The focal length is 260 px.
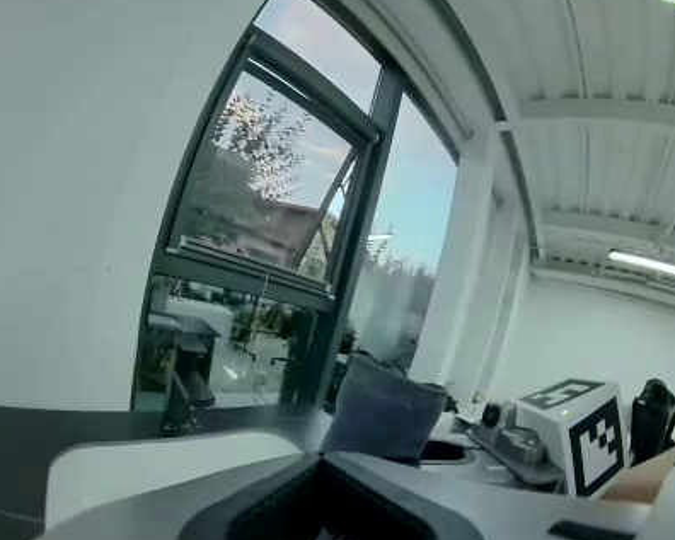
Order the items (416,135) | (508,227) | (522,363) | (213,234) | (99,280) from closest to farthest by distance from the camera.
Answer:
(99,280)
(213,234)
(416,135)
(508,227)
(522,363)

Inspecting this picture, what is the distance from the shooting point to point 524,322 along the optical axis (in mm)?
3426

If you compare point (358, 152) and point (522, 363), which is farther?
point (522, 363)

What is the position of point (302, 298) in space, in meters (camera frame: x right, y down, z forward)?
(-0.145, 0.118, 1.063)

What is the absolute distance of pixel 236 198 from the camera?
882 millimetres

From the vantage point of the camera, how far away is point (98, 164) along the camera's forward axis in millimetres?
360

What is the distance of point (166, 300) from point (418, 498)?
0.98 meters

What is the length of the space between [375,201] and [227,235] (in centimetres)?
71.4

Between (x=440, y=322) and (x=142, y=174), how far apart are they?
5.775 feet

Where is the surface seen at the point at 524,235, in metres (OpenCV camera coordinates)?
(2.434, -0.536, 3.088)

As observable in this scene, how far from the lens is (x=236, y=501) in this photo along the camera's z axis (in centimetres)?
5.1

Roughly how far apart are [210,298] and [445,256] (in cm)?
155.3

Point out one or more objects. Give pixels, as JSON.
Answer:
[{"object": "faucet", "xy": [181, 397]}]

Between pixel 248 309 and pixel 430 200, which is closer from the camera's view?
pixel 248 309

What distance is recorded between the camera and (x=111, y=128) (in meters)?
0.37

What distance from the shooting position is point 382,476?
7.2cm

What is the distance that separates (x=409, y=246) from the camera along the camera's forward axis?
1719 millimetres

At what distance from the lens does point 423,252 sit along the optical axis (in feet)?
6.06
